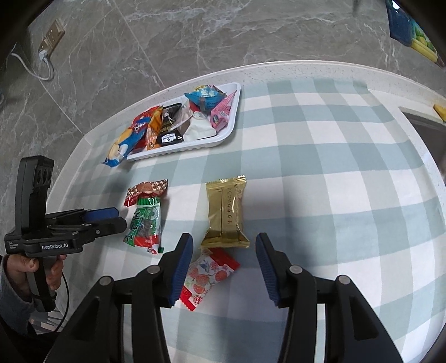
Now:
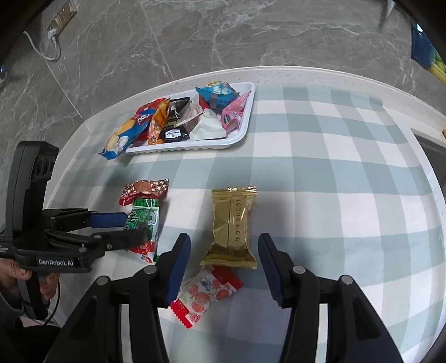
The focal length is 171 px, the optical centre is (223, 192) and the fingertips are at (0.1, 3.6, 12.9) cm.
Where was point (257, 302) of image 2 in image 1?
[254, 281]
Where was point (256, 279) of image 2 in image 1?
[250, 258]
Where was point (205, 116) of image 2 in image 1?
[195, 118]
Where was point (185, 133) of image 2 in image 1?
[179, 136]
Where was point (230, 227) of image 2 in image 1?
[222, 213]
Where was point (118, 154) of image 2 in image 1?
[120, 161]
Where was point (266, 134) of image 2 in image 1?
[253, 128]
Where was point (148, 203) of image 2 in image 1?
[151, 202]
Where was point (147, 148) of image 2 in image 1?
[146, 153]
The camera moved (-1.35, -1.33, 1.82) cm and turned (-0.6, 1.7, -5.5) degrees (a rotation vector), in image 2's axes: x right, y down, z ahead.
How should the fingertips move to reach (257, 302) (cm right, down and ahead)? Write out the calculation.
In image 1: (254, 281)
Lens distortion: too large to triangulate
Estimated depth ≈ 12.7 cm
Right of the camera ≈ 3.0 cm
Down from the camera ≈ 9.7 cm
From the fingertips = (right, down, depth) - fingertips = (3.0, 9.7, 12.7) - (0.1, 3.6, 12.9) = (2.9, 6.1, -0.2) cm
Between the fingers? no
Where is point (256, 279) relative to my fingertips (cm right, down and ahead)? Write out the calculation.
In image 1: (250, 258)
Lens distortion: too large to triangulate
Estimated depth ≈ 14.0 cm
Right of the camera ≈ 3.0 cm
Down from the camera ≈ 7.9 cm
From the fingertips = (right, down, depth) - fingertips = (3.0, 7.9, 14.0) - (0.1, 3.6, 12.9) = (2.9, 4.3, 1.1) cm
Between the fingers? no
